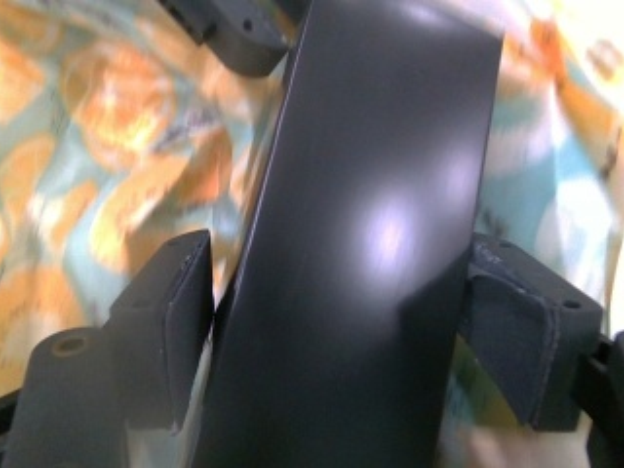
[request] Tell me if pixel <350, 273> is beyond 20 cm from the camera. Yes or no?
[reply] No.
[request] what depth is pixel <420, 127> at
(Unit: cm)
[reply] Looks like 8.8 cm.
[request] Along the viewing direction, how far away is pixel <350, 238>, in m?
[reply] It's roughly 0.083 m from the lens.
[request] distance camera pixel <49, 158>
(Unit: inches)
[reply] Roughly 5.6 in.
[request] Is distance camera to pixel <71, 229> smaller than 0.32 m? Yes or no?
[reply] Yes.
